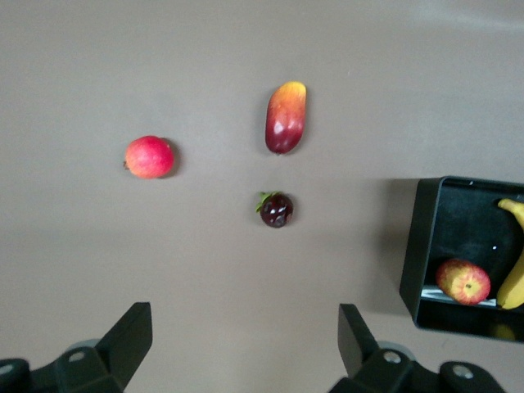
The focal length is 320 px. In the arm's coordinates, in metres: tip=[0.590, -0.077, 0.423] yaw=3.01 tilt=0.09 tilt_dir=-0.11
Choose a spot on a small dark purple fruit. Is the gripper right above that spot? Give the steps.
Small dark purple fruit: at (275, 205)
Where the gripper would land: (278, 216)
Gap right in the picture ≈ -0.005 m
Gap up in the picture ≈ 0.020 m
Picture right, in the arm's axes = (cos(yaw), sin(yaw)) = (cos(3.01), sin(3.01)) = (-0.991, 0.131)
Picture up, in the arm's axes = (-sin(yaw), cos(yaw)) = (-0.131, -0.991)
Move = gap right × picture right + gap up × picture up = -0.005 × (-0.991, 0.131) + 0.020 × (-0.131, -0.991) = (0.002, -0.020) m
Target = tip + move = (0.590, -0.077) + (0.002, -0.020) = (0.592, -0.097) m
Length of the move = √(0.002² + (-0.020)²) = 0.02010 m
Lined up (within 0.02 m)? 0.02010 ≥ 0.02, so no
